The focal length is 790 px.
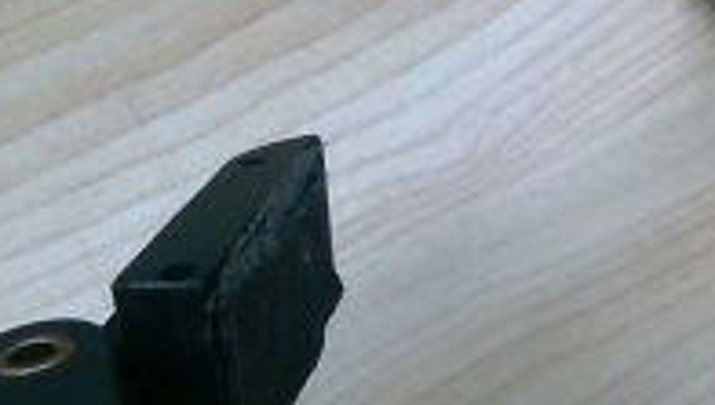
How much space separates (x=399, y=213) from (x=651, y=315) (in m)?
0.058

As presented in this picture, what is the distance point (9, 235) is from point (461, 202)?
0.314 feet

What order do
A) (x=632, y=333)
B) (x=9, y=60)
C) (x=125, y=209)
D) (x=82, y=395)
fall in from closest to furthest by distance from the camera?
1. (x=82, y=395)
2. (x=632, y=333)
3. (x=125, y=209)
4. (x=9, y=60)

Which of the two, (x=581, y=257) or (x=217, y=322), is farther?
(x=581, y=257)

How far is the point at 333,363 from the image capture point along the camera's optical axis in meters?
0.162

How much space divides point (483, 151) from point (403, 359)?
5.1 centimetres

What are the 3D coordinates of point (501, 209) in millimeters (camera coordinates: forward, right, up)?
(172, 32, -2)

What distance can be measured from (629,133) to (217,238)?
0.120m

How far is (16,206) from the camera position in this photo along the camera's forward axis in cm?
18.8

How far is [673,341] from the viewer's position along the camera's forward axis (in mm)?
153

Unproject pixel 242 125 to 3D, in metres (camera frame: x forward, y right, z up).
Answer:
(0.190, -0.025, 0.017)

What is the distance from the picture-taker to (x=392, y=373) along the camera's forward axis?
6.28 inches

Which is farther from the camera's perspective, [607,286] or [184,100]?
[184,100]

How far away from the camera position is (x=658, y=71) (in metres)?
0.182

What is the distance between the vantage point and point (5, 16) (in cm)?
21.2

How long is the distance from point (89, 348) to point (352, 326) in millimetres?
90

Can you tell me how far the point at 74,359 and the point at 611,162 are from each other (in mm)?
128

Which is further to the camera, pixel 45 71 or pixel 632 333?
pixel 45 71

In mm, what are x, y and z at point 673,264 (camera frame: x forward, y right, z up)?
(161, 67, -13)

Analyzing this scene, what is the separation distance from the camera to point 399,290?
0.167 metres

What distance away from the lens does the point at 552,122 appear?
0.589ft

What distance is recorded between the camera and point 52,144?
0.194 metres

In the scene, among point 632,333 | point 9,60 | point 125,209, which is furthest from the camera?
point 9,60
